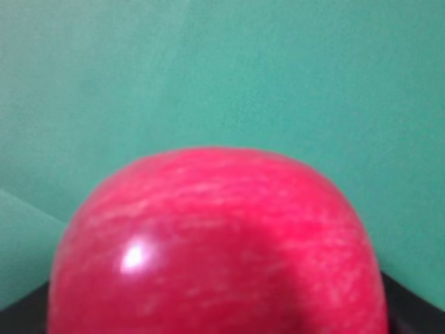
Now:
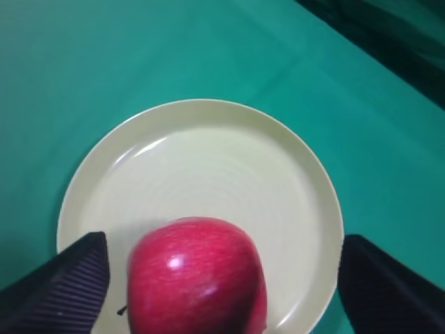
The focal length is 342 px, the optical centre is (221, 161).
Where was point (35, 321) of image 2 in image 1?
on the gripper
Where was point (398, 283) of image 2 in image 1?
on the gripper
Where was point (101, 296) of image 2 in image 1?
on the gripper
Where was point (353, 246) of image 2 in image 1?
on the gripper
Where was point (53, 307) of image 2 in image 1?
on the gripper
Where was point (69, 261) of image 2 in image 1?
on the gripper
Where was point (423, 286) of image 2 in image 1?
on the gripper
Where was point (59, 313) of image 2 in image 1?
on the gripper
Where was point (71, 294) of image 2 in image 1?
on the gripper
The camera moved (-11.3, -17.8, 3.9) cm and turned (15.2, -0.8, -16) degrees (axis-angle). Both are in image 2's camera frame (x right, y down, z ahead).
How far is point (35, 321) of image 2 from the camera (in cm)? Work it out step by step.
Same point in image 1: it moves with the camera, so can't triangulate
Depth by eye ≈ 7.4 cm
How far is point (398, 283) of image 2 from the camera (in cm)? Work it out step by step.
Same point in image 1: it moves with the camera, so can't triangulate
Depth by eye ≈ 8.5 cm
